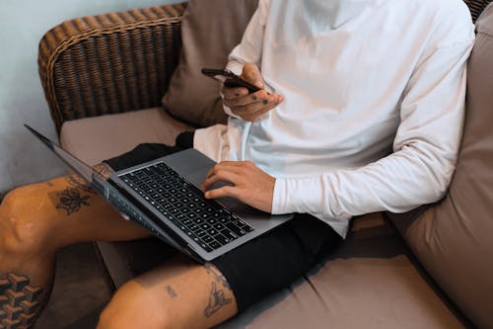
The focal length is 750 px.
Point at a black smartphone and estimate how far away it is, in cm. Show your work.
Location: (229, 79)
Opposite edges: (202, 68), (258, 90)
Size in pixels = sqrt((258 - 202)**2 + (90 - 68)**2) = 60 px
Real size ~ 10.9 cm
Distance from the camera = focal length * real size / size in pixels = 750 * 10.9 / 60 = 136.2 cm
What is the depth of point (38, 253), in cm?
131.5
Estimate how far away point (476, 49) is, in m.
1.299
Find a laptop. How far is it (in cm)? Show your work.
Location: (176, 202)
Opposite edges: (25, 124), (263, 233)
Size in pixels = sqrt((263 - 25)**2 + (233 - 124)**2) = 262 px
Real size ~ 45.8 cm
Distance from the camera = focal length * real size / size in pixels = 750 * 45.8 / 262 = 131.1 cm
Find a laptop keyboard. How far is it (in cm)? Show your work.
Location: (186, 206)
Opposite edges: (133, 171), (237, 238)
Size in pixels = sqrt((237 - 133)**2 + (238 - 171)**2) = 124 px
Real size ~ 21.7 cm
Distance from the camera = focal length * real size / size in pixels = 750 * 21.7 / 124 = 131.2 cm
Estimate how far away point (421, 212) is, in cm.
133.9
